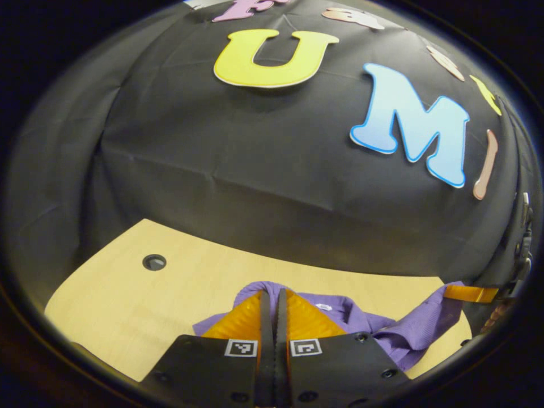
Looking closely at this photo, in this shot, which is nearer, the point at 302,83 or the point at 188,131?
the point at 302,83

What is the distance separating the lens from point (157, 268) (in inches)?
12.45

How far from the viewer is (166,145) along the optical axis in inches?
17.88

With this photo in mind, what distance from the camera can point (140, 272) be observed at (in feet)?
0.925

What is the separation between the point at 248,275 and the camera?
387 mm

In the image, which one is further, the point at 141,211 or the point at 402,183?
the point at 141,211

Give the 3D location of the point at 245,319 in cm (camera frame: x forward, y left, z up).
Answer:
(8.3, 1.6, -7.4)

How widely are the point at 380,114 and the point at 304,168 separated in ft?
0.832

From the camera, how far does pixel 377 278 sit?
0.463m

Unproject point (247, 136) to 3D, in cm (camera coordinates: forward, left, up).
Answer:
(41.2, 6.0, 18.6)

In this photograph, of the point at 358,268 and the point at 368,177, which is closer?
the point at 368,177

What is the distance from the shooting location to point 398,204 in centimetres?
39.3

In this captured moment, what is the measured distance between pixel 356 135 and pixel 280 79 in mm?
250

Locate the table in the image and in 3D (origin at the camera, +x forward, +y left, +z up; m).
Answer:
(137, 306), at (0.205, 0.242, -0.206)

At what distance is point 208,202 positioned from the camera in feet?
1.550

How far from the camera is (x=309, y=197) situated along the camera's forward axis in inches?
16.54

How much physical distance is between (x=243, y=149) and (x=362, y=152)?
0.932ft

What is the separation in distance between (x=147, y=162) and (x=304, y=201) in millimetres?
515
